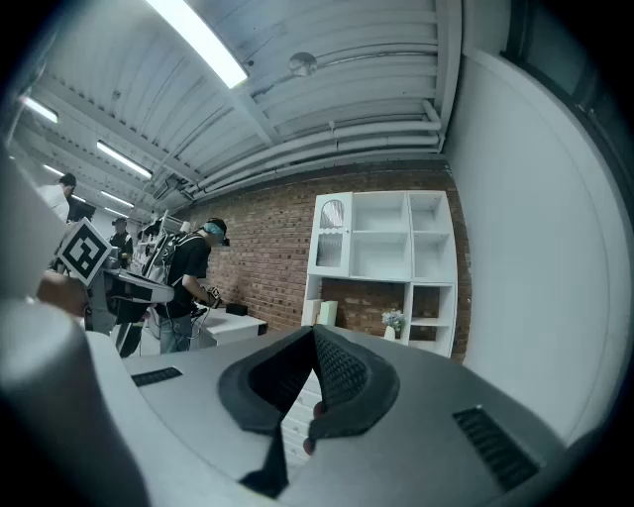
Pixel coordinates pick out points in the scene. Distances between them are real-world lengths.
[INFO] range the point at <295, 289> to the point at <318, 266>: 496 millimeters
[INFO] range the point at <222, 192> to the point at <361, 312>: 2856 millimeters
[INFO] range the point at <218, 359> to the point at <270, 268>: 1577 millimeters
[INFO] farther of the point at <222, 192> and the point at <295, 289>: the point at <222, 192>
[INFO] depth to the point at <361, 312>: 1150 millimeters
